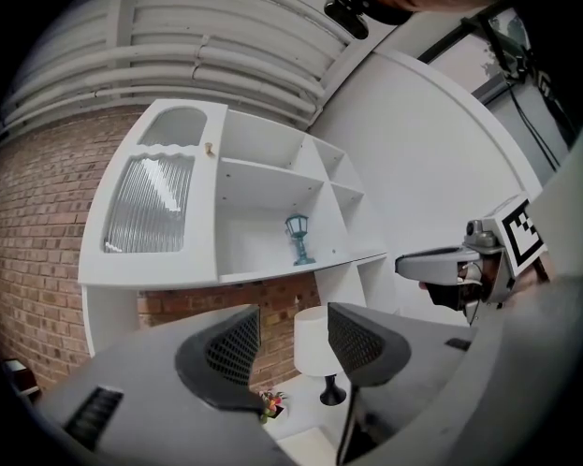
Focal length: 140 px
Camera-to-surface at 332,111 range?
109.9cm
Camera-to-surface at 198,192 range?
27.4cm
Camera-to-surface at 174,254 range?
21.4cm
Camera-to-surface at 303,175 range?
49.3cm
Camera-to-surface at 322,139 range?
122.7cm
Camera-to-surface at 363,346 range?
6.4cm
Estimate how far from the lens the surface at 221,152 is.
62.4cm
